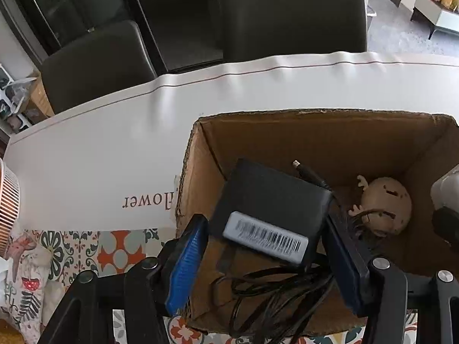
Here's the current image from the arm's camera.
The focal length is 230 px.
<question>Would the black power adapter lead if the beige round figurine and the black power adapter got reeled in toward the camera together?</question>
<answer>Yes.</answer>
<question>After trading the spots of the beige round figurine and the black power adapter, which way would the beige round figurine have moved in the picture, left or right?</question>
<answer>Left.</answer>
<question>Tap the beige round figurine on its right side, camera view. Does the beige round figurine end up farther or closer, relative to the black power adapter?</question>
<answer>Closer.</answer>
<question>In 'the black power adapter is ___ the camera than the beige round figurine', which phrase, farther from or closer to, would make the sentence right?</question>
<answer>Closer to.</answer>
